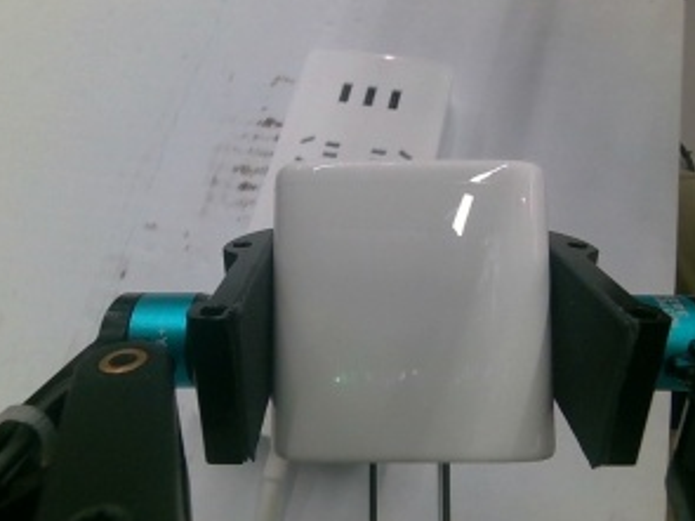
What depth does the camera see pixel column 533, row 12 at?
a. 33 centimeters
b. 72 centimeters
c. 159 centimeters
Answer: a
For this image, determine the depth of pixel column 93, row 192.
a. 32 centimeters
b. 19 centimeters
Answer: a
Using depth, how far is pixel column 488, row 147 from pixel column 623, row 55?
a. 18 centimeters
b. 11 centimeters
c. 6 centimeters
d. 29 centimeters
Answer: b
